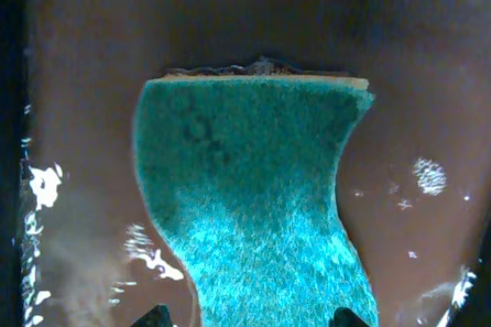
where's the sponge at (260, 188) from the tool tip, lateral vertical and depth
No need to be exact.
Right: 0.00m, up: 0.02m and forward: 0.05m.
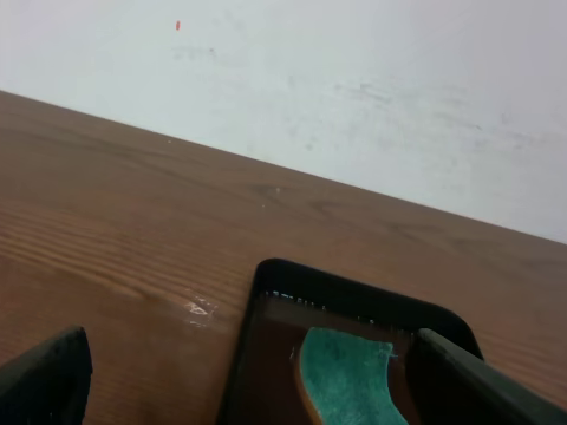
where's the teal sponge from the tool tip, lateral vertical and depth
No need to be exact.
Right: 0.07m, down: 0.15m and forward: 0.12m.
